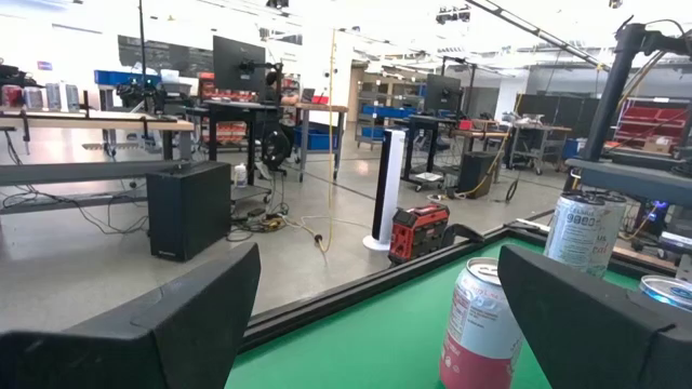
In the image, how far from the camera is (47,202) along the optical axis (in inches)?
86.03

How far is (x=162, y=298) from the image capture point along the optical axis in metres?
0.069

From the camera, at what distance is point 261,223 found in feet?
8.847

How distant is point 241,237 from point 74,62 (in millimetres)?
3440

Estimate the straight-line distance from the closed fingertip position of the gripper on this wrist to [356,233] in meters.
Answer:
2.638

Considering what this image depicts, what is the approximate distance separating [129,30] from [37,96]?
269.9cm

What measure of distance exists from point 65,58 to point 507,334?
533.7 centimetres

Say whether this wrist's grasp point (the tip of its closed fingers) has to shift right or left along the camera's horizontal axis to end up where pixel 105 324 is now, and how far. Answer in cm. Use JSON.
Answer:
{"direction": "left", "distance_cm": 5.1}

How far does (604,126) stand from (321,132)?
10.800 feet

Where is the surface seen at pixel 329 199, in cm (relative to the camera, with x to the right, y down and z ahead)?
(-19.6, 1.5, 347.2)

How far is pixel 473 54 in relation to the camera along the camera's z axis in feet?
16.165

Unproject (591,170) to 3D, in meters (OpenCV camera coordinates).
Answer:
(0.696, -0.079, 0.995)

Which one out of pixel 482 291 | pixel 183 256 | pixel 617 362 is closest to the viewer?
pixel 617 362

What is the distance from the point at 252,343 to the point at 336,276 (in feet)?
5.824

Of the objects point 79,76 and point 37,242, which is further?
point 79,76

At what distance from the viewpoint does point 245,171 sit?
3341 mm

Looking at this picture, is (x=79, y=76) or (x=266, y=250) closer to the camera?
(x=266, y=250)

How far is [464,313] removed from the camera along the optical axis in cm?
29.2

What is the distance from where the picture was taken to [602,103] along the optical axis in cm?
101.3

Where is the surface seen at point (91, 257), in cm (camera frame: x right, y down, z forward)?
(-149.3, 34.7, 200.8)

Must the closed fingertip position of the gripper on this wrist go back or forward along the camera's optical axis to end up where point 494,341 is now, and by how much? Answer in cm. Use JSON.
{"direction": "forward", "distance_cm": 17.2}

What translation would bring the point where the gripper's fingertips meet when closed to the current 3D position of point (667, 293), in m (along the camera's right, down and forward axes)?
(0.209, 0.047, 0.128)

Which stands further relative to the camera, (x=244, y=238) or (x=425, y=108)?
(x=425, y=108)

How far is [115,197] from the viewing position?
7.823 feet

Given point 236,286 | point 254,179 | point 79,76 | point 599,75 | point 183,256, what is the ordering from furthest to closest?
point 599,75 > point 79,76 > point 254,179 > point 183,256 > point 236,286

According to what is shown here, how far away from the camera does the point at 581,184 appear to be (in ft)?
3.378

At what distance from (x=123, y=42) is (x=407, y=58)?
12.079ft
